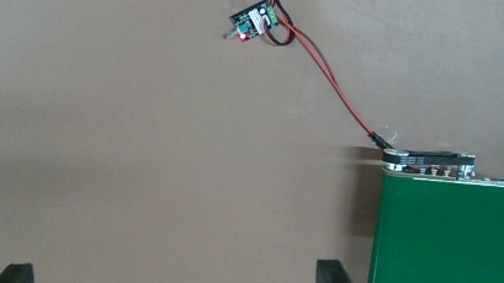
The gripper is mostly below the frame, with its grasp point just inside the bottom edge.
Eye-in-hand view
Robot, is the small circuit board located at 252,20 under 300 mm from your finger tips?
no
